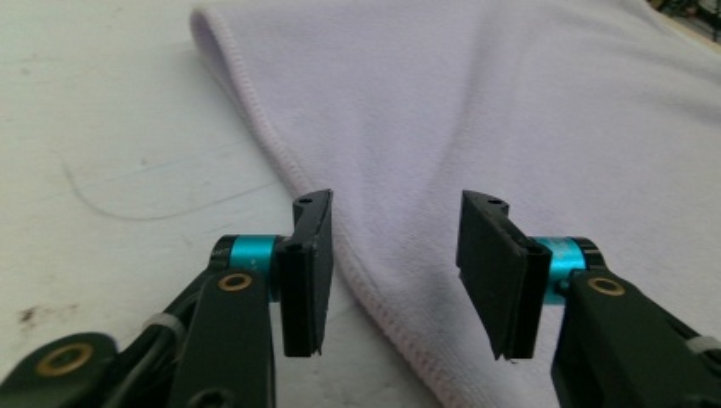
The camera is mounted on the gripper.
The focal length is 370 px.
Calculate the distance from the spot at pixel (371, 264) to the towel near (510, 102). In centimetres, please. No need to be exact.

14 cm.

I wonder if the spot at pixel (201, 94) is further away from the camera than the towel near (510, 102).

No.

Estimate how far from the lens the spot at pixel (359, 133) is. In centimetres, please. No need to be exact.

16 cm.

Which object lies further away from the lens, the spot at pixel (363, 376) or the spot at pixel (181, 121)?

The spot at pixel (181, 121).

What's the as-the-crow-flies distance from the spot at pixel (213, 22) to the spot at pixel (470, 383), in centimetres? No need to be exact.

17 cm.

